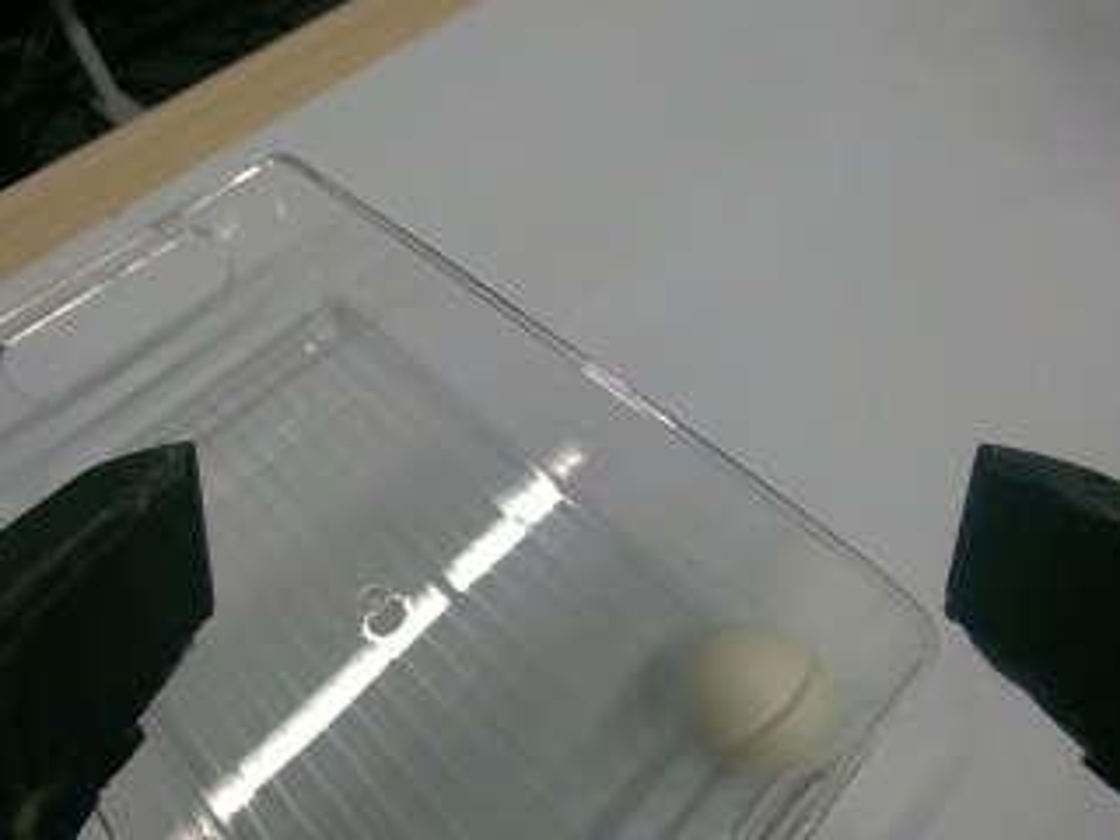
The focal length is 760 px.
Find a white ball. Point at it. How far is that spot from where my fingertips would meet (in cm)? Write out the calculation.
Where the fingertips would meet: pixel (580, 463), depth ≈ 11.2 cm
White ball: pixel (761, 705), depth ≈ 19.1 cm
Forward = object depth − fingertip depth = 19.1 − 11.2 = 7.9 cm
Right of the fingertips ≈ 5.3 cm
Down from the fingertips ≈ 6.6 cm
Total distance = √(forward² + right² + down²) = √(7.9² + 5.3² + 6.6²) = 11.6 cm
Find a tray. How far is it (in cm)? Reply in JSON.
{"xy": [491, 540], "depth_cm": 26.5}
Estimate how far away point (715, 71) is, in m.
0.410
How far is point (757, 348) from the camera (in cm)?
30.7
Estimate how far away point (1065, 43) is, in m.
0.407
